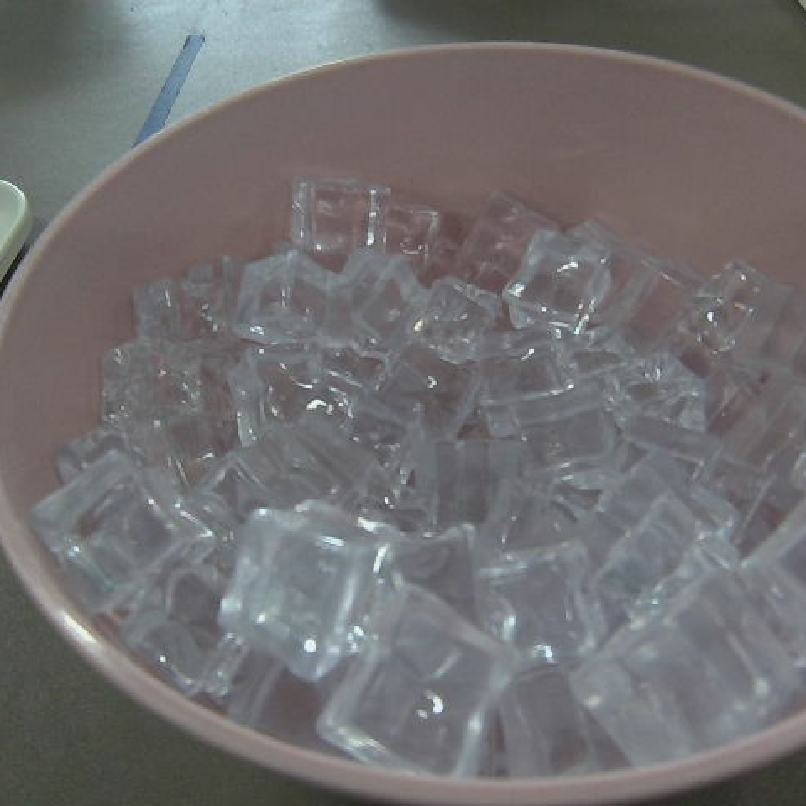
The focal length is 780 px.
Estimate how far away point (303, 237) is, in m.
0.229
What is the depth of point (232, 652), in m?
0.136
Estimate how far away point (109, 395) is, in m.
0.188
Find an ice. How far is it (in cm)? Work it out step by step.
Pixel: (412, 701)
Endpoints: (357, 657), (486, 726)
Span in pixels = √((486 − 357)² + (726 − 657)²) = 146 px
Real span ≈ 2.4 cm
Distance from the camera = focal length × real span ÷ span in pixels = 780 × 2.4 ÷ 146 = 12.8 cm
